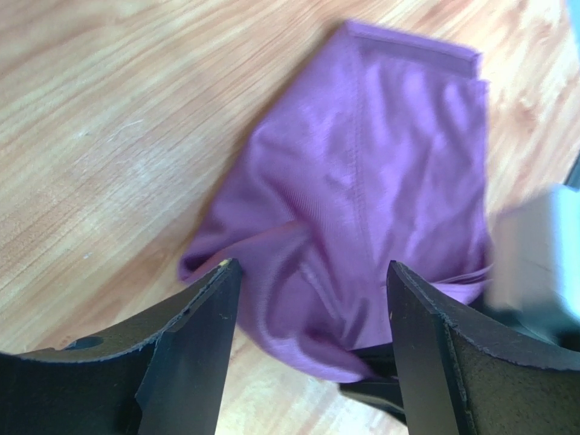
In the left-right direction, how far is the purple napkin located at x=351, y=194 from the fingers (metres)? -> 0.022 metres to the right
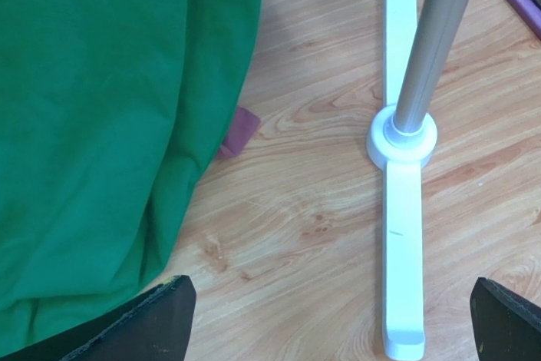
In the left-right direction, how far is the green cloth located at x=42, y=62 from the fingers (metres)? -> 0.162 metres to the left
